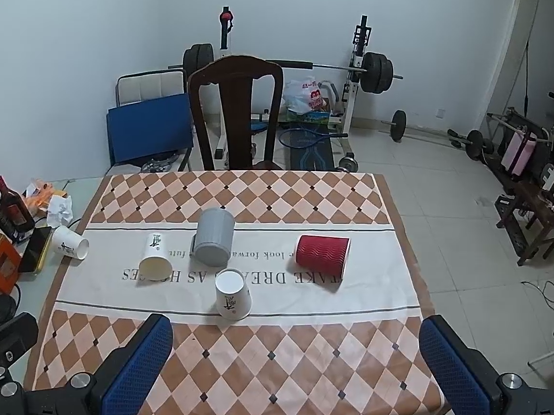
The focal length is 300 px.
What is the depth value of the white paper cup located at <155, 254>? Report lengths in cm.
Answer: 55.6 cm
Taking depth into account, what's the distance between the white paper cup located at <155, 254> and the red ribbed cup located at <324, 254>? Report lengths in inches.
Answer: 13.6 in
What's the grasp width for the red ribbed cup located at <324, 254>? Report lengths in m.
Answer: 0.072 m
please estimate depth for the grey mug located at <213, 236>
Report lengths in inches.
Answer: 23.3 in
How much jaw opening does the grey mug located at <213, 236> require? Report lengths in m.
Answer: 0.081 m
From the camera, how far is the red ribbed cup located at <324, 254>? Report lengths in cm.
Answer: 59.6 cm
